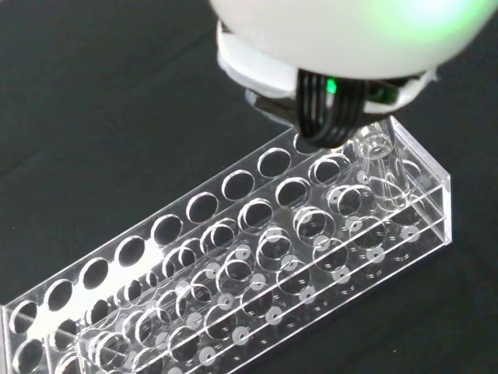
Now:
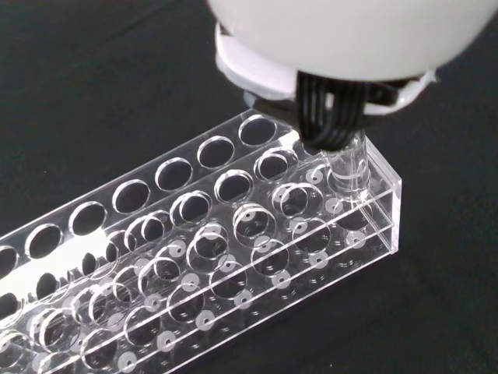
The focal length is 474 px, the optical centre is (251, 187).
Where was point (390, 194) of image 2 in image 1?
[440, 189]
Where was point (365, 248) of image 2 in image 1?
[419, 242]
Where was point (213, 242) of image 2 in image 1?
[274, 245]
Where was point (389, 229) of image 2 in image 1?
[441, 222]
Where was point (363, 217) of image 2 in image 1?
[416, 212]
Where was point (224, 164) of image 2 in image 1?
[282, 172]
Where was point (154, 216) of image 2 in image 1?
[222, 223]
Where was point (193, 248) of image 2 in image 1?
[259, 249]
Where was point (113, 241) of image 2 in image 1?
[189, 248]
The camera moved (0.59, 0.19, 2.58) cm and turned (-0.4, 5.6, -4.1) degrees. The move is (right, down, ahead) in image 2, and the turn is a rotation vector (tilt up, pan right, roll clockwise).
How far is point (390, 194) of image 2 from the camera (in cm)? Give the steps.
In image 1: (440, 189)
Lens distortion: small
Without the rotation = (440, 189) rotated by (0.4, -5.6, 4.1) degrees = (388, 197)
Shift in y = 197 - 194 = 3 px, too small to triangulate
Depth ≈ 21.6 cm
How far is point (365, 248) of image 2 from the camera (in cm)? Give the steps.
In image 1: (419, 242)
Lens distortion: small
Without the rotation = (419, 242) rotated by (0.4, -5.6, 4.1) degrees = (364, 247)
Shift in x = 364 - 365 = -1 px, too small to triangulate
Depth ≈ 27.0 cm
